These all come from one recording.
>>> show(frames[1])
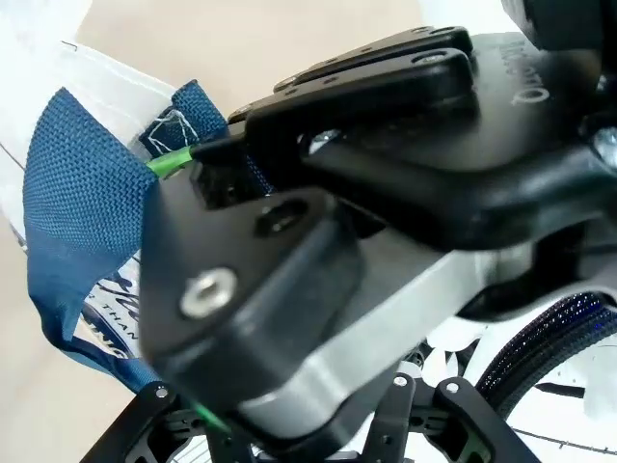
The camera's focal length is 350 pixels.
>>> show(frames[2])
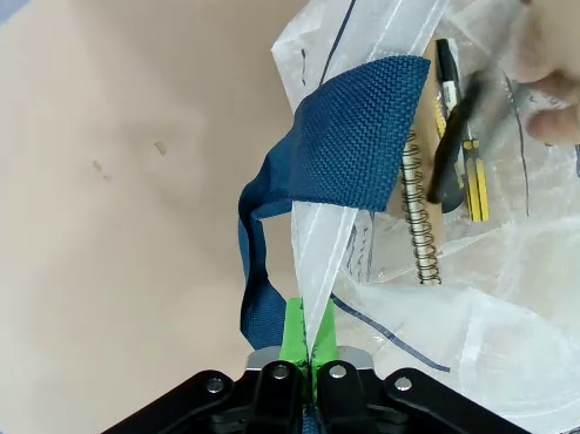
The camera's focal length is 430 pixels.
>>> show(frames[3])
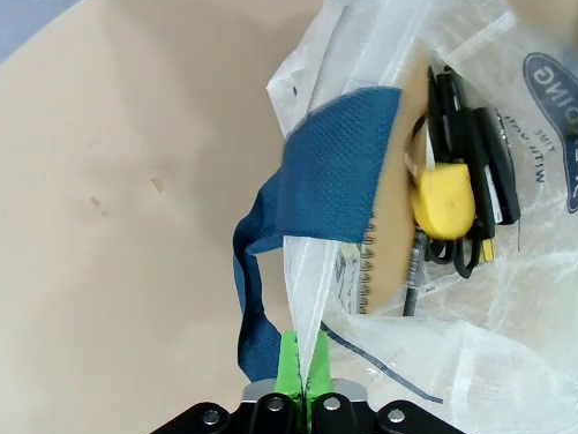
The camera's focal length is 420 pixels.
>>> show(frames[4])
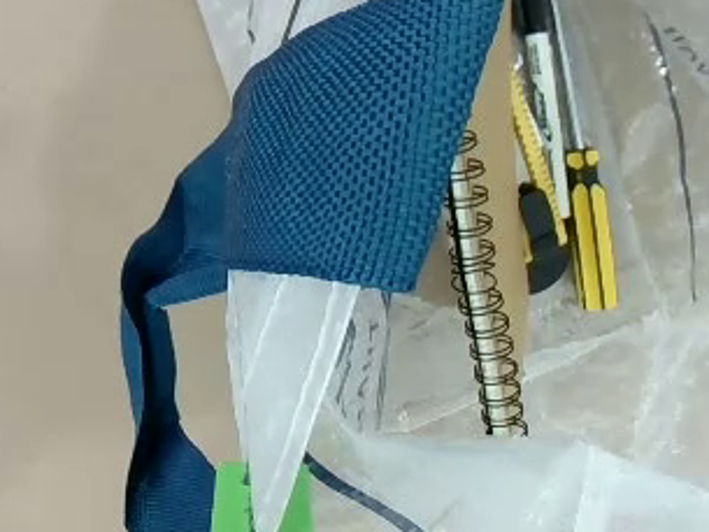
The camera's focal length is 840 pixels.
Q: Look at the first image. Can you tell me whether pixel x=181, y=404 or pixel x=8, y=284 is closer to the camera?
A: Pixel x=181, y=404 is closer to the camera.
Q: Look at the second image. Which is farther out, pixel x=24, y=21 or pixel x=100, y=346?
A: That's pixel x=100, y=346.
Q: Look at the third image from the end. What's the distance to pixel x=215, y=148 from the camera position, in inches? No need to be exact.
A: Approximately 14 in.
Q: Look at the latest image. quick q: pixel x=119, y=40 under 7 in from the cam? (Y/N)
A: N
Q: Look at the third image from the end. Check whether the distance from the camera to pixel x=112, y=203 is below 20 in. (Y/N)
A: Y
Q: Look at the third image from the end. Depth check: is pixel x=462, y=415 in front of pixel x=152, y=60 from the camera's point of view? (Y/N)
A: Y
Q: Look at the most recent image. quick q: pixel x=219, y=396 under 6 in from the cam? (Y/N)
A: N
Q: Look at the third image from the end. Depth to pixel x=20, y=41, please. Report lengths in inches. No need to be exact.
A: Approximately 12 in.
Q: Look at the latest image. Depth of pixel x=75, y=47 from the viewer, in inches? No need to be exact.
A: The camera is 13 in from pixel x=75, y=47.
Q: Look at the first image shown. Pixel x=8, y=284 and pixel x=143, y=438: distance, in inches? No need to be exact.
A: 12 in or so.
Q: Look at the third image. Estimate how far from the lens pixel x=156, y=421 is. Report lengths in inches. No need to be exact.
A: Roughly 15 in.
